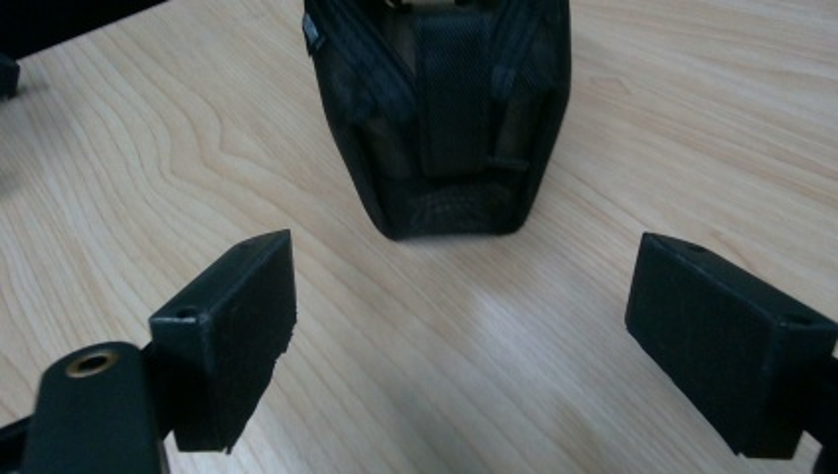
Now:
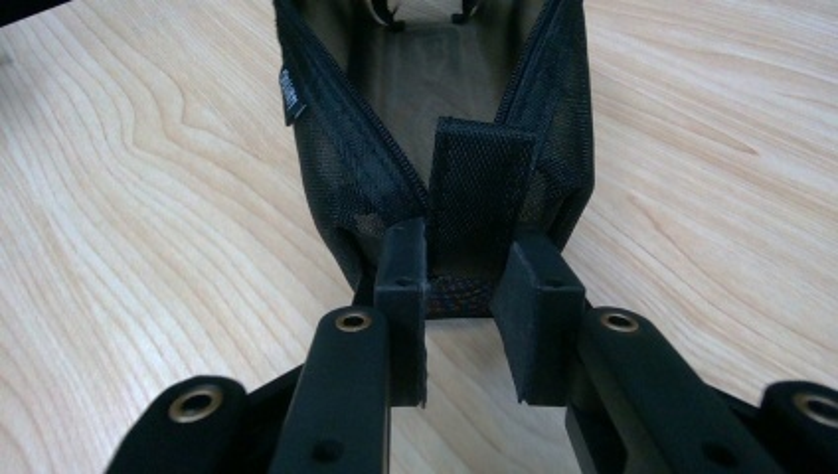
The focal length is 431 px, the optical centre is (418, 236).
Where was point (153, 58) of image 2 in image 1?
[188, 82]
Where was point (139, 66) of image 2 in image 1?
[174, 90]
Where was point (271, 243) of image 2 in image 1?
[320, 282]
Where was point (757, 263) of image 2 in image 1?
out of view
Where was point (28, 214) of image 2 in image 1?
[64, 248]
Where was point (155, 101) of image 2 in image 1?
[191, 127]
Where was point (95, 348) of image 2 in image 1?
hidden
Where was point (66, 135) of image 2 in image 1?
[102, 163]
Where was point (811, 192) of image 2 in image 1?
out of view
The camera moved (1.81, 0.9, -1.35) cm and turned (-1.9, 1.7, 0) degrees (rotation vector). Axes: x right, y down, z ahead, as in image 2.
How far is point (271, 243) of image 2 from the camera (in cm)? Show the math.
Same point in image 1: (320, 282)
Lens distortion: small
Corrected for the turn = (320, 282) rotated by (1.9, -1.7, 0) degrees = (307, 268)
Shift in x = 307 - 271 = 36 px
Pixels from centre = 307 - 418 = -111 px
Depth = (focal length * move right - pixels from centre * move ahead) / shift = (431 * 1.81 - (-111) * (-1.35)) / 36 = (780.11 - 149.85) / 36 = 630.26 / 36 = 17.5 cm
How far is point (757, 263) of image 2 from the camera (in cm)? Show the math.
Same point in image 1: out of view, so can't triangulate
Depth by eye ≈ 15.2 cm
